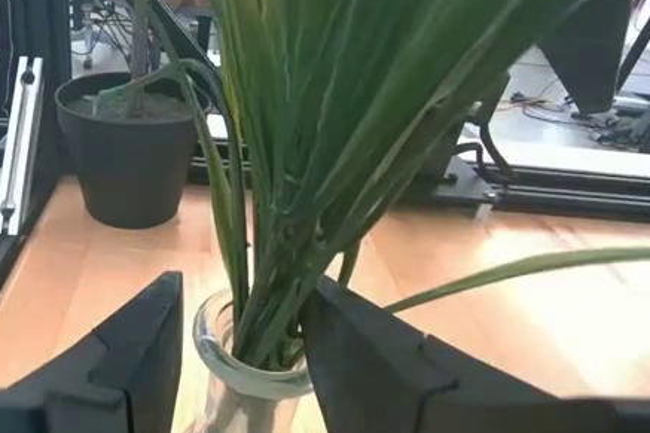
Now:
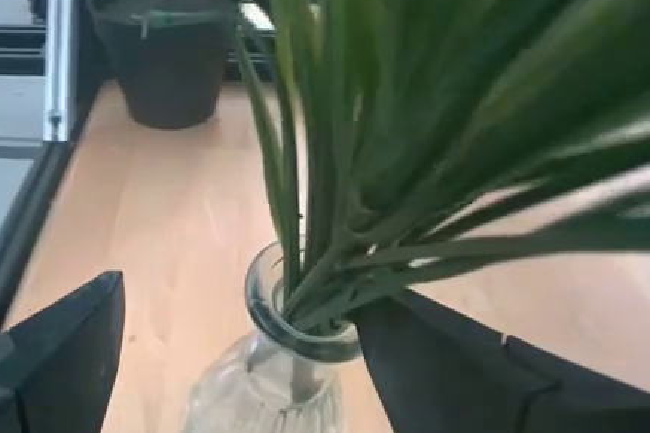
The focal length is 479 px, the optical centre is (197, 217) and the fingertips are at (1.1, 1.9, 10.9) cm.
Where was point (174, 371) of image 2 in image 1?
out of view
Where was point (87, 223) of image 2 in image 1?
[33, 320]
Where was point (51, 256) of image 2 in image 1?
out of view
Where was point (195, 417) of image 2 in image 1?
out of view
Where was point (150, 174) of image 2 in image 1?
[106, 273]
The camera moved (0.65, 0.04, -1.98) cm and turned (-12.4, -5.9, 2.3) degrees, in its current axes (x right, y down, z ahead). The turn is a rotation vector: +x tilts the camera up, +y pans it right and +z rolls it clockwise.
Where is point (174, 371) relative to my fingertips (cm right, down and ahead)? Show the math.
Same point in image 1: out of view, so can't triangulate
Depth by eye ≈ 25.3 cm
Right of the camera = (x − centre x) × depth / focal length = (174 − 197) × 25.3 / 479 = -1.2 cm
Down from the camera = (y − centre y) × depth / focal length = (371 − 217) × 25.3 / 479 = 8.1 cm
Offset = (right, down, depth) − fingertips = (-1.2, 8.1, 25.3) − (1.1, 1.9, 10.9) = (-2.3, 6.2, 14.4) cm
Between the fingers? no
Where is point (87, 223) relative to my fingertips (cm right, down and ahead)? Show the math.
Same point in image 1: (33, 320)
Lens distortion: small
With the camera's turn undone = (33, 320) rotated by (12.4, 5.9, -2.3) degrees = (92, 219)
Parallax in x = 92 − 87 = 5 px, too small to triangulate
Depth by eye ≈ 33.1 cm
Right of the camera = (x − centre x) × depth / focal length = (87 − 197) × 33.1 / 479 = -7.6 cm
Down from the camera = (y − centre y) × depth / focal length = (223 − 217) × 33.1 / 479 = 0.4 cm
Offset = (right, down, depth) − fingertips = (-7.6, 0.4, 33.1) − (1.1, 1.9, 10.9) = (-8.7, -1.5, 22.2) cm
Between the fingers? no
